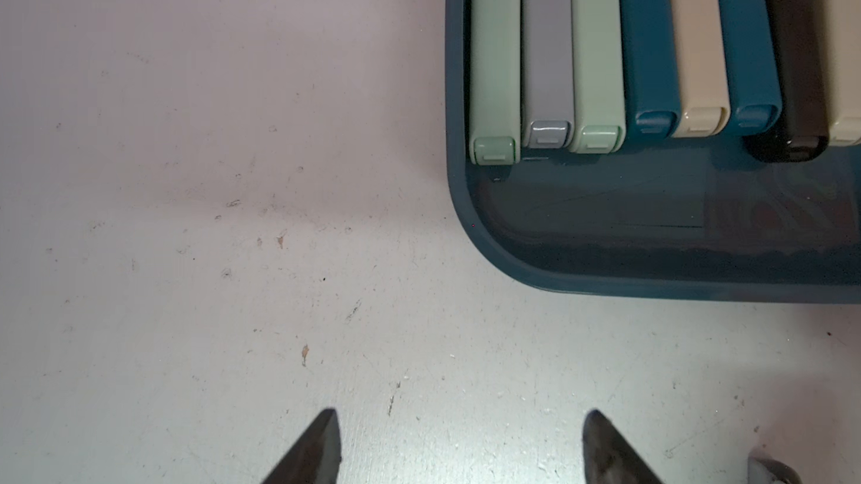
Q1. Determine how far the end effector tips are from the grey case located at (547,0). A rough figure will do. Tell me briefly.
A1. The distance from the fingertips to the grey case located at (547,0) is 217mm.

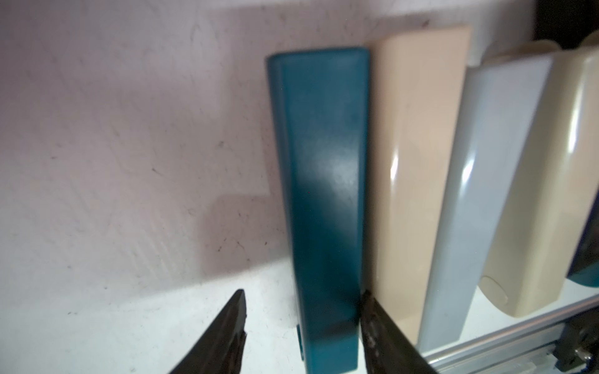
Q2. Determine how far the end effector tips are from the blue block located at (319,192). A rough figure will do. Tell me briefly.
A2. The distance from the fingertips to the blue block located at (319,192) is 58mm.

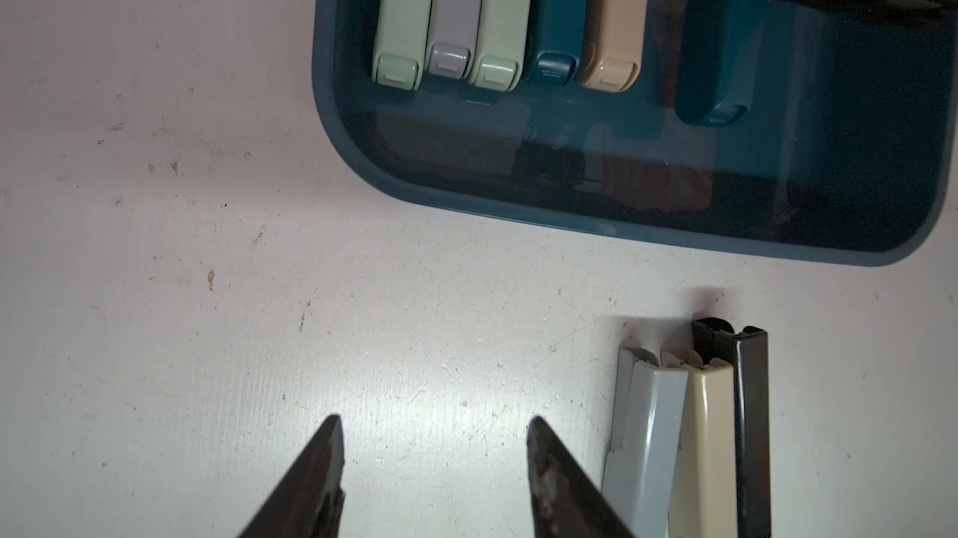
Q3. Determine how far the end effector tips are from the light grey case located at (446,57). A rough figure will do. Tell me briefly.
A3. The distance from the fingertips to the light grey case located at (446,57) is 180mm.

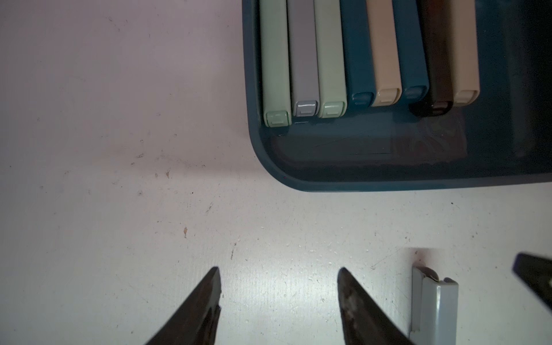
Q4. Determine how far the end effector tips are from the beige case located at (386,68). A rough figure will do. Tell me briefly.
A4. The distance from the fingertips to the beige case located at (386,68) is 215mm.

